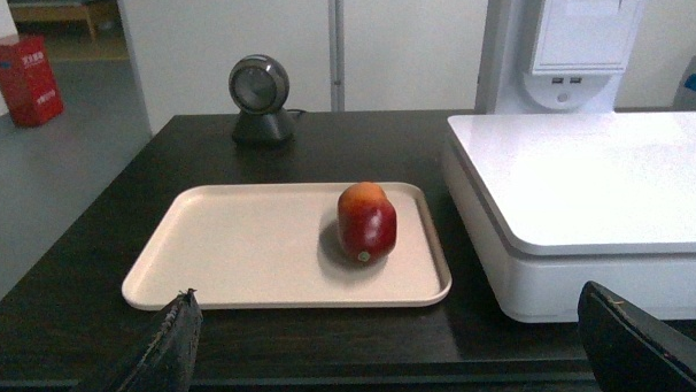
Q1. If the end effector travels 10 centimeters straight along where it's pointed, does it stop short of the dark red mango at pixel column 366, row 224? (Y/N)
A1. Y

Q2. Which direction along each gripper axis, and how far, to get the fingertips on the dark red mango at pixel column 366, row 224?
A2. right by 1.4 centimeters, down by 16.5 centimeters, forward by 29.0 centimeters

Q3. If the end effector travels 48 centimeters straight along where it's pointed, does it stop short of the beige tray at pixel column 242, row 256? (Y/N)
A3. N

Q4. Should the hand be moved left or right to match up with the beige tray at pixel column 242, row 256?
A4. left

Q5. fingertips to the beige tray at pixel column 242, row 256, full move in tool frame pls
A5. left by 11.1 centimeters, down by 21.5 centimeters, forward by 30.8 centimeters

